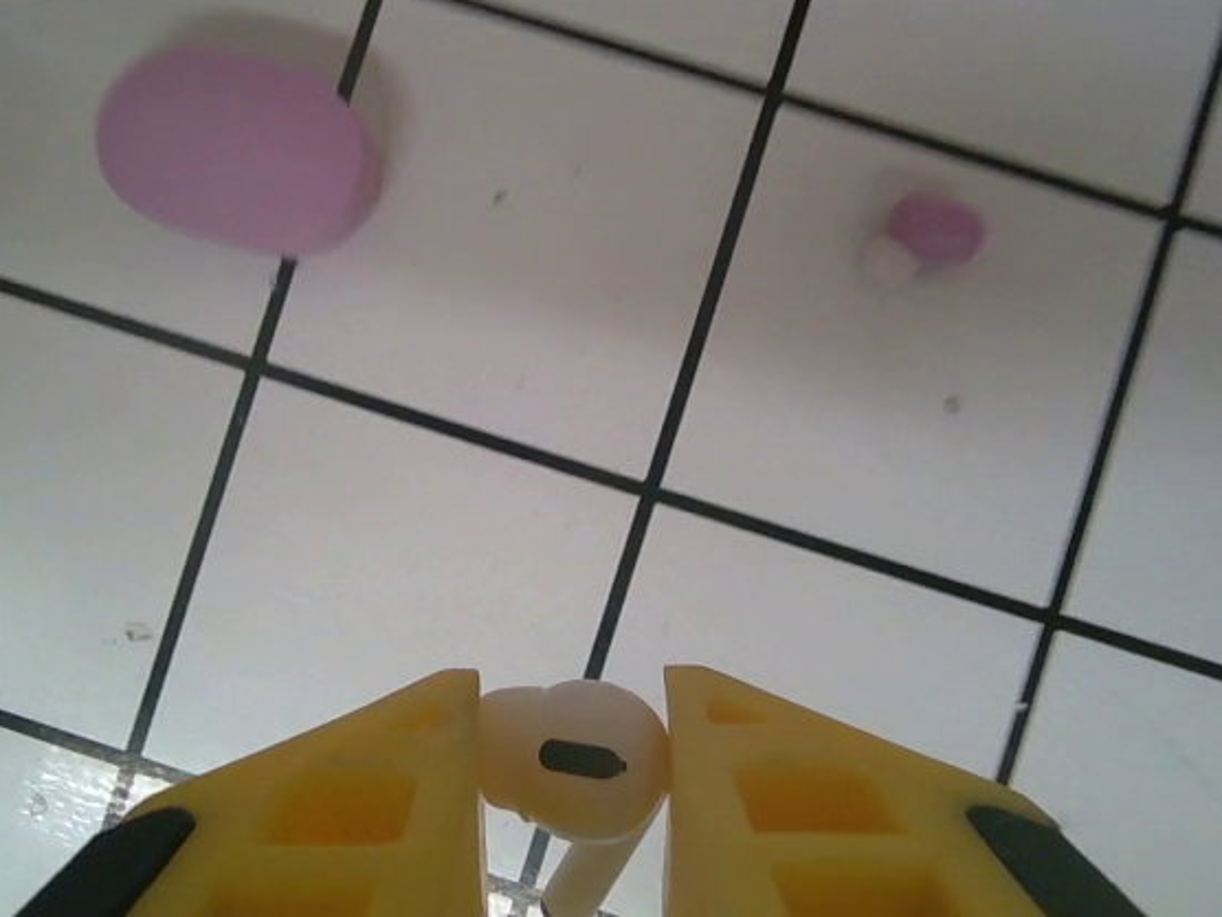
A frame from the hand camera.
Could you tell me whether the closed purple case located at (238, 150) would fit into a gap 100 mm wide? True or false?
true
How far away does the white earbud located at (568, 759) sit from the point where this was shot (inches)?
~3.1 in
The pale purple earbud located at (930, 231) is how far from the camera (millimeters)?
~195 mm
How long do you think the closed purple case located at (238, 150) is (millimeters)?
~62 mm
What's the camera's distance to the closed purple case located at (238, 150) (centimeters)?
~18.7 cm
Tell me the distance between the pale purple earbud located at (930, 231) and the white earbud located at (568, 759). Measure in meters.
~0.158 m
